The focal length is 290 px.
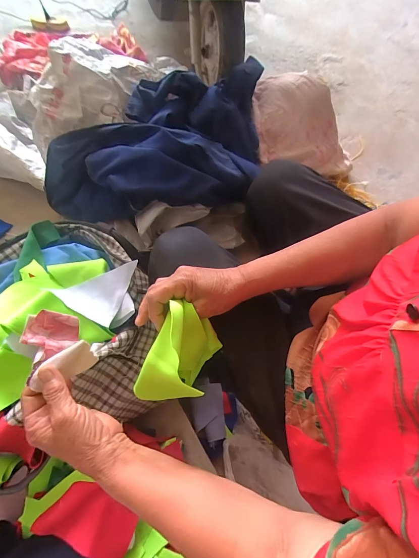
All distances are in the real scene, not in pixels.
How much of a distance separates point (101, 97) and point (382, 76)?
3.867 feet

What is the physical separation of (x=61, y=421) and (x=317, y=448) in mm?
269

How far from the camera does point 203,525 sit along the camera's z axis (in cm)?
25.7

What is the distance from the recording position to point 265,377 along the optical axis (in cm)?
35.7

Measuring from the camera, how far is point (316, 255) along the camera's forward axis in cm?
34.6

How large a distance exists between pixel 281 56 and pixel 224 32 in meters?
0.538

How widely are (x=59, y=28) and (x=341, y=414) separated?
5.742 ft

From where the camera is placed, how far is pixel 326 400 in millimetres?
264

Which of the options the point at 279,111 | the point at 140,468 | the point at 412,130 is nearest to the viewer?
the point at 140,468

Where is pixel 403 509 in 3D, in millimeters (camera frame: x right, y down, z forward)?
(99, 118, 147)

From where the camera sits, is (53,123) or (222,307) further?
(53,123)

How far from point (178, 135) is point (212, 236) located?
281 mm

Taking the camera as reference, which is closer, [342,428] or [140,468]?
[342,428]

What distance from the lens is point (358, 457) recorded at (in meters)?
0.223

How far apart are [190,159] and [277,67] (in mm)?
874

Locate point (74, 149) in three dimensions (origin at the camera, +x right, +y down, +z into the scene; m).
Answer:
(-0.319, -0.305, 0.679)

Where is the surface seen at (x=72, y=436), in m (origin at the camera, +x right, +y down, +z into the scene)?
(-0.131, 0.150, 0.274)

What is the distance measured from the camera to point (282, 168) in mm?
469

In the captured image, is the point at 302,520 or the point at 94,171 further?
the point at 94,171

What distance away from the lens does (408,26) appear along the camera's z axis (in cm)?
134.8

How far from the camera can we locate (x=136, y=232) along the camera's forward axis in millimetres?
791

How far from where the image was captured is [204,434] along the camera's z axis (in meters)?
0.679

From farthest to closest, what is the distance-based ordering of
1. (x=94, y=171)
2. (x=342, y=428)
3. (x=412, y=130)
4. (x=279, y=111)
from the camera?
(x=412, y=130), (x=279, y=111), (x=94, y=171), (x=342, y=428)
